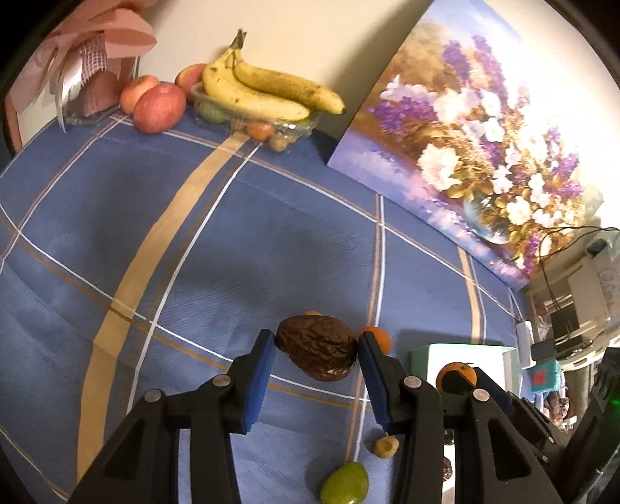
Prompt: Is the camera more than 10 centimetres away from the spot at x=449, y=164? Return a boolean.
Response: True

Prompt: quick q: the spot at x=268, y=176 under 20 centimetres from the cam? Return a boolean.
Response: False

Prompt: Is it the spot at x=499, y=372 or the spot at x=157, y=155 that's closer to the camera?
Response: spot at x=157, y=155

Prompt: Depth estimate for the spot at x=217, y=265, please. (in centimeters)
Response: 20.0

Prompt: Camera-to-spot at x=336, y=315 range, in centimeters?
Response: 22.9

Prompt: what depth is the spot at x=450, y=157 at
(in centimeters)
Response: 28.7

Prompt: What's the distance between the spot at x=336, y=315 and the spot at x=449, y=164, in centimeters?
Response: 28.8

